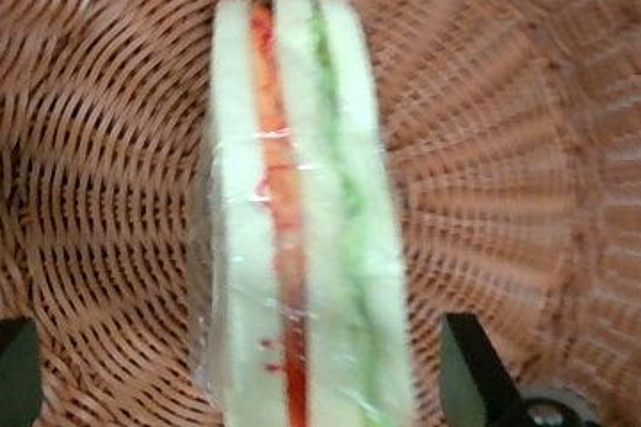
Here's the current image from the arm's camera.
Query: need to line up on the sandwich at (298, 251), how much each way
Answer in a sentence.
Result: Go 1mm right and 15mm up.
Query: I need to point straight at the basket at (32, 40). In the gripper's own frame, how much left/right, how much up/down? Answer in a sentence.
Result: Go 95mm left and 66mm up.
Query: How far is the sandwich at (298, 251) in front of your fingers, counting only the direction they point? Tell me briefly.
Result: Something like 20mm.
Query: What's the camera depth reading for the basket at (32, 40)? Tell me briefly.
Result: Around 241mm.
